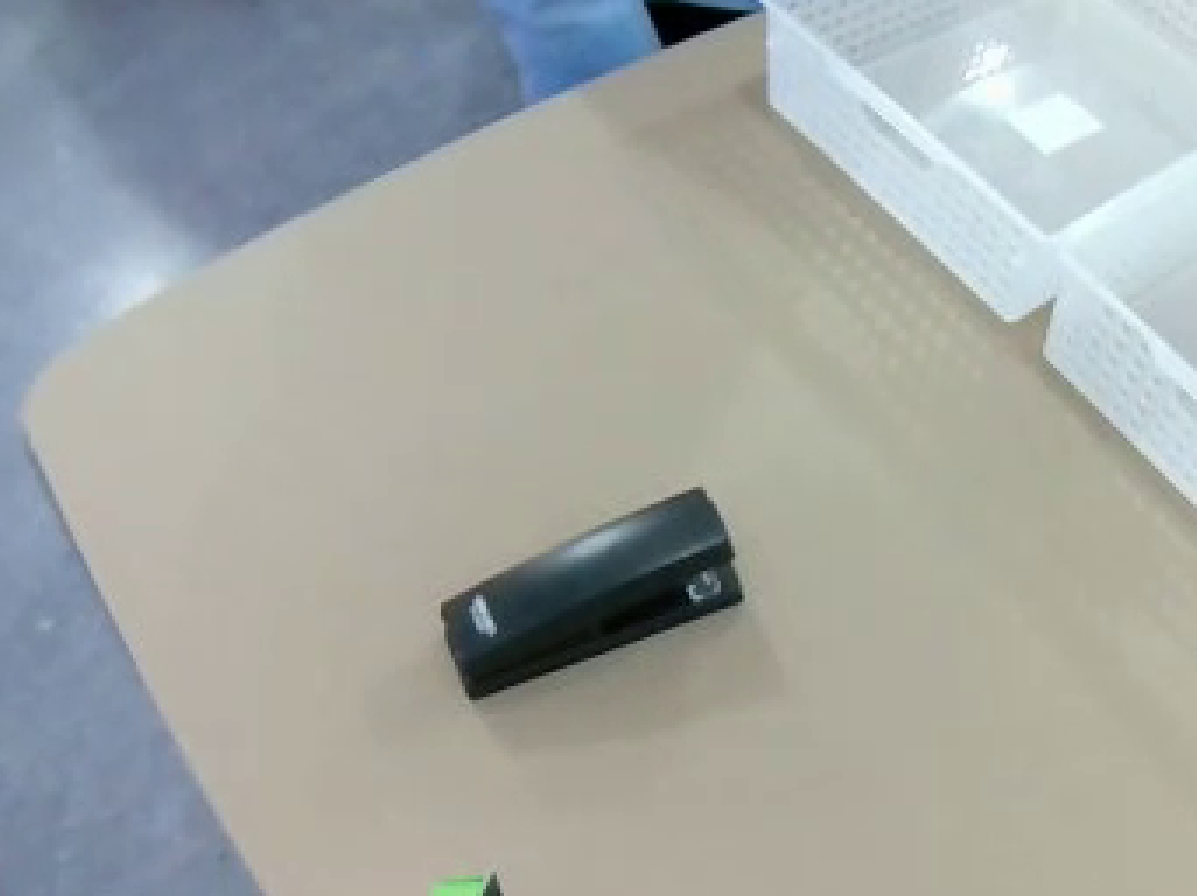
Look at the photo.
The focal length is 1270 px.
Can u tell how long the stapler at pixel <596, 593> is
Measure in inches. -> 4.5 inches or so.
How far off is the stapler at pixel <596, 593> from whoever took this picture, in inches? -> It's about 18.7 inches away.
